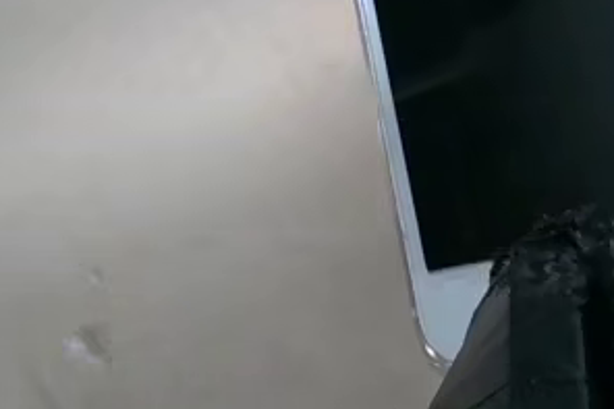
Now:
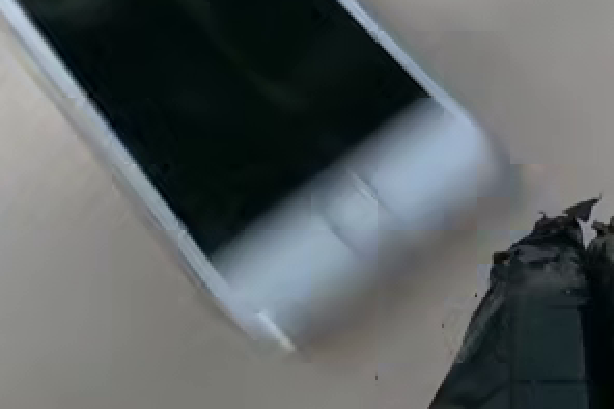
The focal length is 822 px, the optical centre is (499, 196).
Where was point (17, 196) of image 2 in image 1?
[338, 144]
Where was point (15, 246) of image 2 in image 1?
[331, 196]
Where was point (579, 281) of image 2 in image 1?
on the gripper
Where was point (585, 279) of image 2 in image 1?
on the gripper
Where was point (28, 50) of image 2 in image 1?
out of view
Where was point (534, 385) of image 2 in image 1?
on the gripper
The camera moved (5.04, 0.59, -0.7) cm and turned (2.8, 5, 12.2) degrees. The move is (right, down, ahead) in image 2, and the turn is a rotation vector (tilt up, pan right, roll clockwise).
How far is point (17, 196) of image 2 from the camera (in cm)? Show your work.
Match in image 1: (338, 144)
Lens distortion: small
Corrected for the turn = (338, 144) rotated by (-2.8, -5, -12.2) degrees = (259, 227)
Disparity in x = 259 - 17 = 242 px
Pixels from centre = 259 - 499 = -240 px
Depth = (focal length × move right - pixels from centre × move ahead) / disparity = (822 × 5.04 - (-240) × (-0.7)) / 242 = (4142.88 - 168) / 242 = 3974.88 / 242 = 16.4 cm
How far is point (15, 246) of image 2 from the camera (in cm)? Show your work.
Match in image 1: (331, 196)
Lens distortion: small
Corrected for the turn = (331, 196) rotated by (-2.8, -5, -12.2) degrees = (263, 280)
Disparity in x = 263 - 15 = 248 px
Pixels from centre = 263 - 499 = -236 px
Depth = (focal length × move right - pixels from centre × move ahead) / disparity = (822 × 5.04 - (-236) × (-0.7)) / 248 = (4142.88 - 165.2) / 248 = 3977.68 / 248 = 16.0 cm
